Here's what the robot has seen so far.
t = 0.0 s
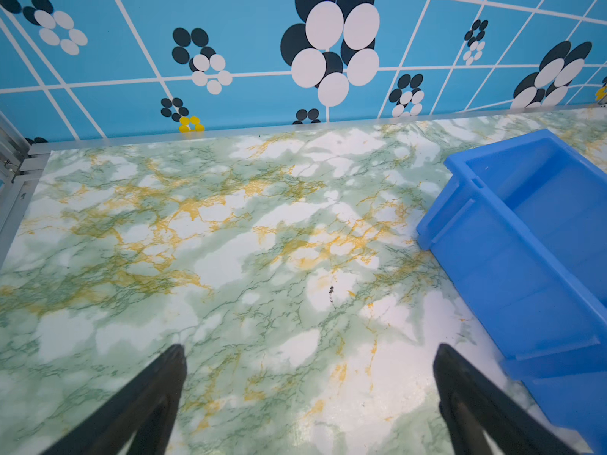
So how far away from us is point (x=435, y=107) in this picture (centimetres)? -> 50.3
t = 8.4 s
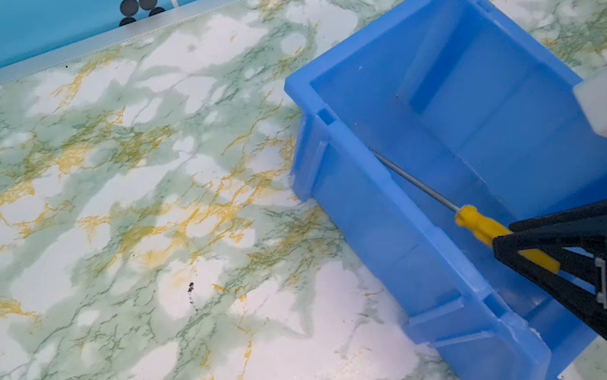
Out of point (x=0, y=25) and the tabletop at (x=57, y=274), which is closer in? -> tabletop at (x=57, y=274)
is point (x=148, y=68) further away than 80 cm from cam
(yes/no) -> No.
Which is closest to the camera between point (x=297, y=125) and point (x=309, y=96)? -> point (x=309, y=96)
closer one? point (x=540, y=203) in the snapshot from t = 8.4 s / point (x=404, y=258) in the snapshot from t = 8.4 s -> point (x=404, y=258) in the snapshot from t = 8.4 s
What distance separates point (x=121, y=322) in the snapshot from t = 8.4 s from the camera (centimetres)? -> 29.4
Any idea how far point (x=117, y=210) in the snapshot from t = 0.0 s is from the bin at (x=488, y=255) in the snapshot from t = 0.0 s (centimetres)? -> 39.9
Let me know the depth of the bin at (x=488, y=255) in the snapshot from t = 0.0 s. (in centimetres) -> 24.2
